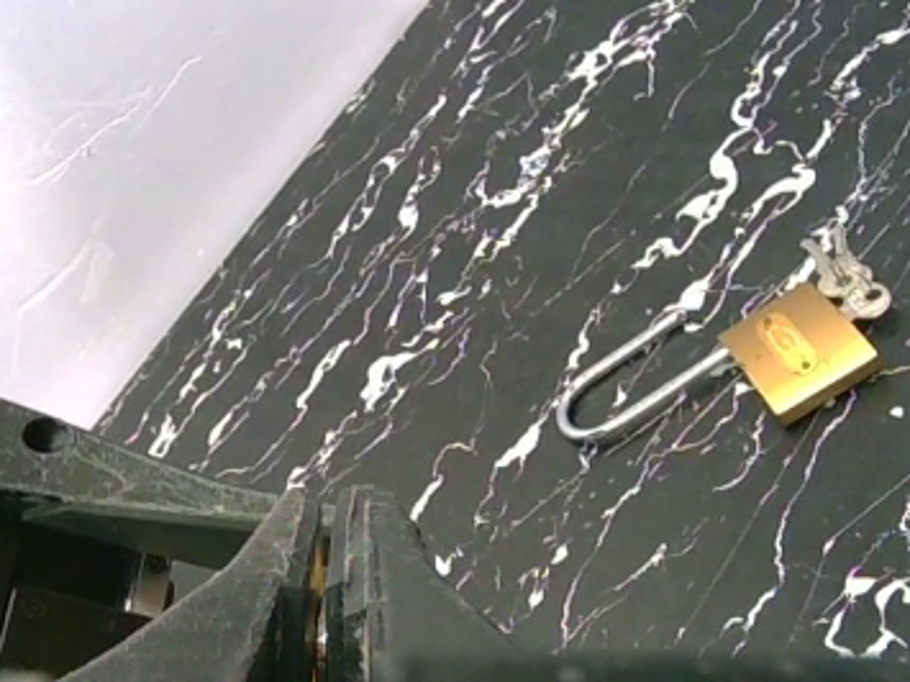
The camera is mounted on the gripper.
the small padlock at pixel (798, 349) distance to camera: 410 mm.
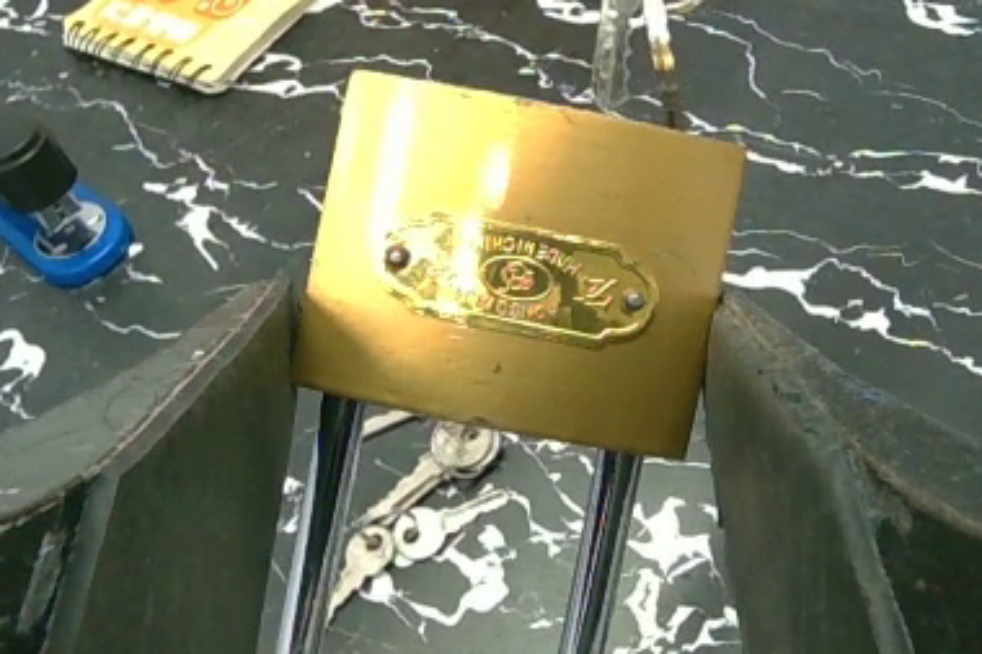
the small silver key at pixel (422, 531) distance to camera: 294 mm.
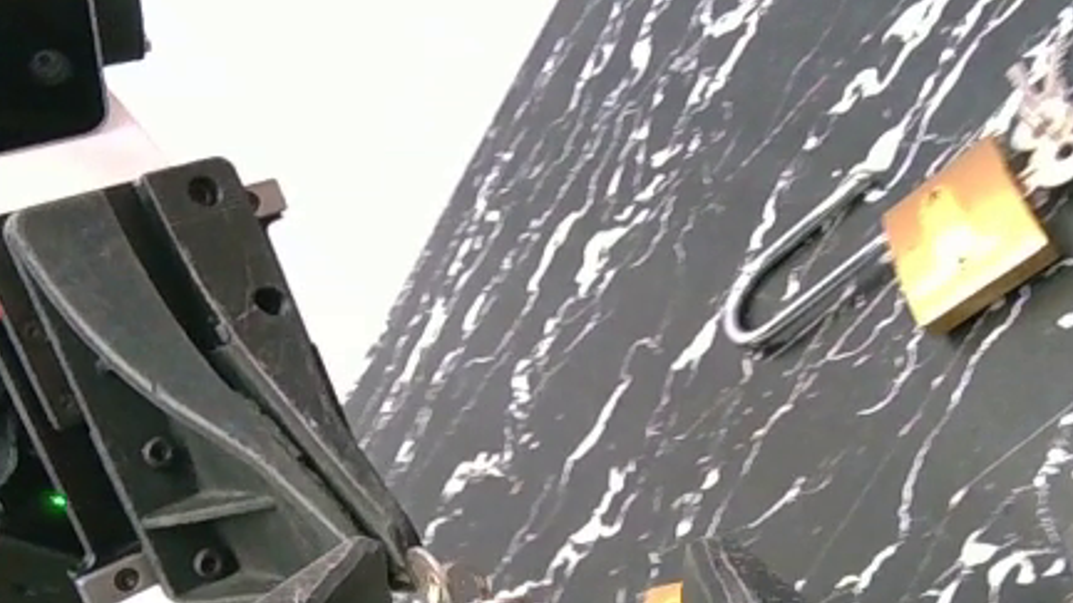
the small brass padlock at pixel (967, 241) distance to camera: 306 mm.
